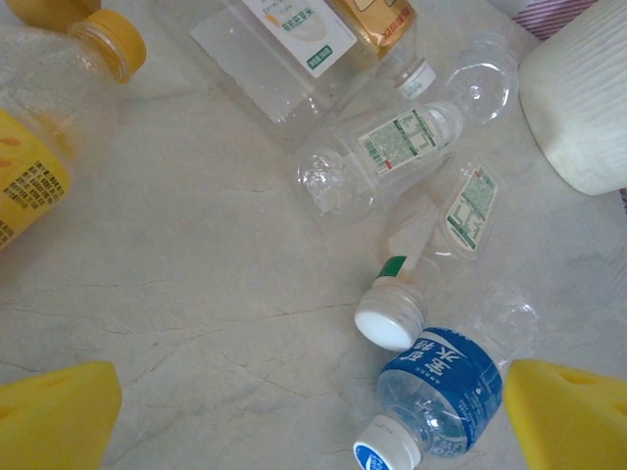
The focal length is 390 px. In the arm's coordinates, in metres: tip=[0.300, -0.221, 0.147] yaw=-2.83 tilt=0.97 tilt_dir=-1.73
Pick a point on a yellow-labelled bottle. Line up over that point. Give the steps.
Yellow-labelled bottle: pixel (60, 78)
Spot straight below the gripper: (172, 384)
Offset right in the picture ≈ -0.072 m
Offset up in the picture ≈ 0.115 m
Picture right, in the arm's axes = (cos(yaw), sin(yaw)) = (cos(-2.83), sin(-2.83)) = (-0.952, -0.307)
Picture up, in the arm's axes = (-sin(yaw), cos(yaw)) = (0.307, -0.952)
Move = offset right × picture right + offset up × picture up = -0.072 × (-0.952, -0.307) + 0.115 × (0.307, -0.952) = (0.104, -0.087) m
Goal = tip + move = (0.300, -0.221) + (0.104, -0.087) = (0.404, -0.308) m
Distance to move = √(0.104² + (-0.087)²) = 0.136 m
Already lined up (within 0.02 m)? 0.136 ≥ 0.02, so no
